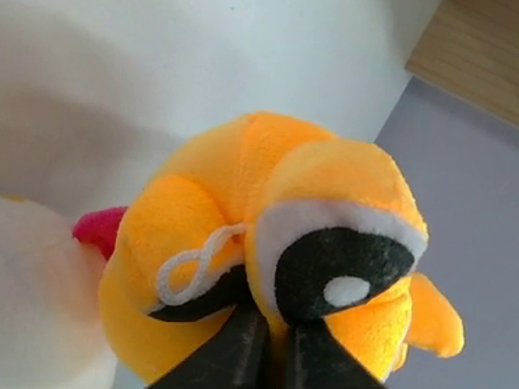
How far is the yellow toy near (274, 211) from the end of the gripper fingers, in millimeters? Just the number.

50

